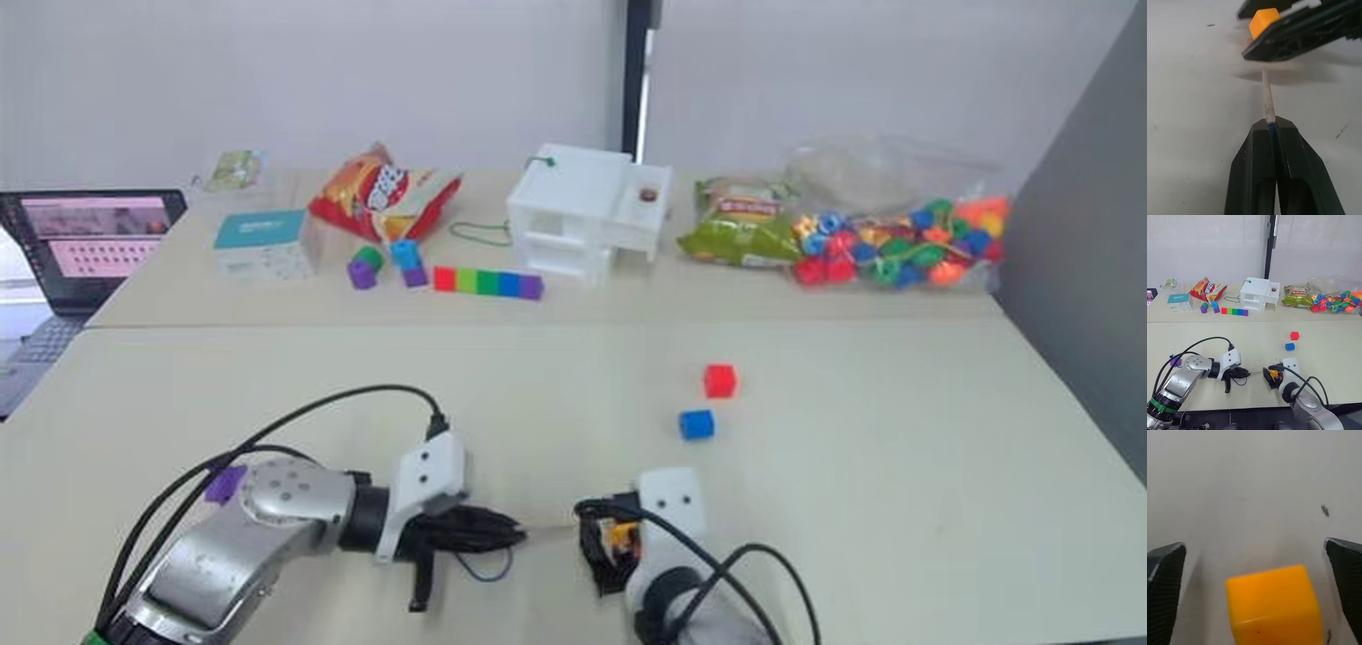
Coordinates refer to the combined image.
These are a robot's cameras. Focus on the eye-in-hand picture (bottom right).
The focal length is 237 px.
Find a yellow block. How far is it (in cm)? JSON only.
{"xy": [1275, 609], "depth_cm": 8.3}
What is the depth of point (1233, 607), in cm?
8.7
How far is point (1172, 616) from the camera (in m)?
0.09
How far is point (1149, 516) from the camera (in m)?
0.15
